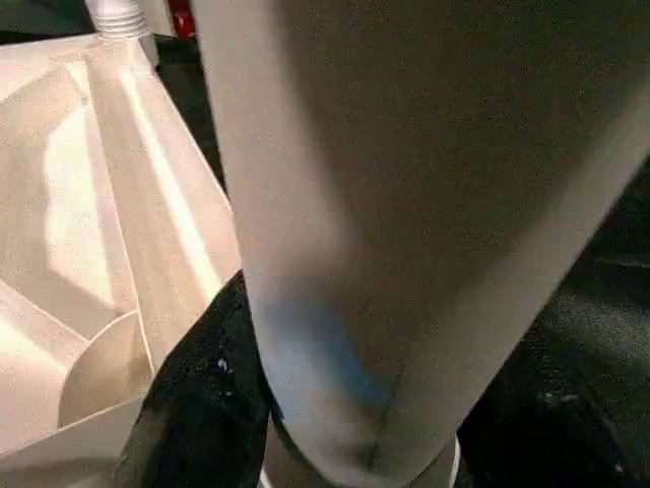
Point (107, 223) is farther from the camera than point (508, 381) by sixteen centimetres.
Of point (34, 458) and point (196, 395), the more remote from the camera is point (34, 458).
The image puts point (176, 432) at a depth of six centimetres.
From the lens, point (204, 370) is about seven centimetres away.
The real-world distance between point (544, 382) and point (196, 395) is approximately six centimetres.
